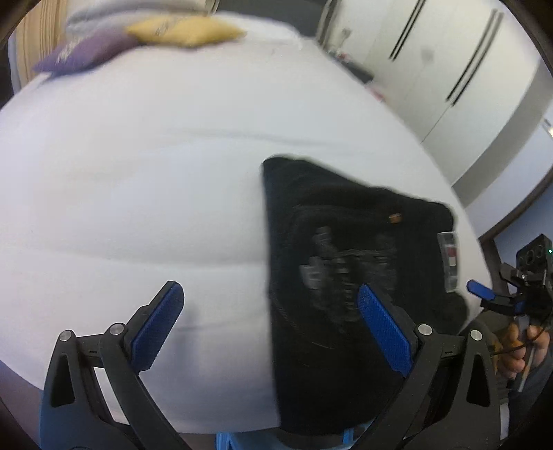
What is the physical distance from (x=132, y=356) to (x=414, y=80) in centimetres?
218.8

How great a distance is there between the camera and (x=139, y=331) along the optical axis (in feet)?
0.214

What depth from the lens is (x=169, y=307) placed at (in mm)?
95

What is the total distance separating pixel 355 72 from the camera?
1.403 metres

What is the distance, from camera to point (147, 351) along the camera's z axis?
0.216 feet

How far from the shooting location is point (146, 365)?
0.061 m

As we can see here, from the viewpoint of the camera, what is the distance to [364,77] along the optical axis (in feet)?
4.692

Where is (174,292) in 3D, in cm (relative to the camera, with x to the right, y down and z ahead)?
(-5.1, 3.3, 10.1)

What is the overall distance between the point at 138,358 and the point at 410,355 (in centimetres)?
10.1

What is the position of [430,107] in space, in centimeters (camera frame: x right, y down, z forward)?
(127.0, -97.3, 112.4)

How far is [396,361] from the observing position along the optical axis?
64 mm

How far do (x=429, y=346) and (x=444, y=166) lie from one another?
1699 mm

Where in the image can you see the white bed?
[138, 190]

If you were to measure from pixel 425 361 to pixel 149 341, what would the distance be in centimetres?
10.5

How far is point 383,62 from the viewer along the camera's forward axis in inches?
57.02

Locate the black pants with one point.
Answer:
[345,277]
